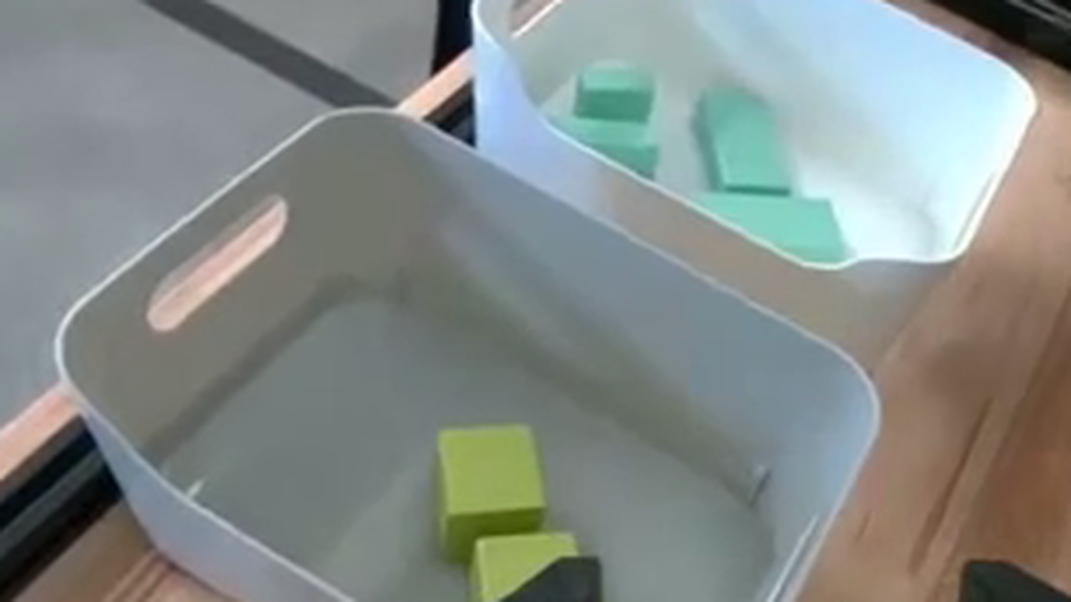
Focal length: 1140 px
1. With an aperture of 2 cm, is the gripper too narrow for the yellow-green block seen at (491, 463)?
yes
2. right or left: to end up in the horizontal centre of the frame, which way does the teal block seen at (733, 124) move?
left
3. Answer right or left: where is the yellow-green block seen at (491, 463) relative to the teal block seen at (733, 124) in the photo?
left
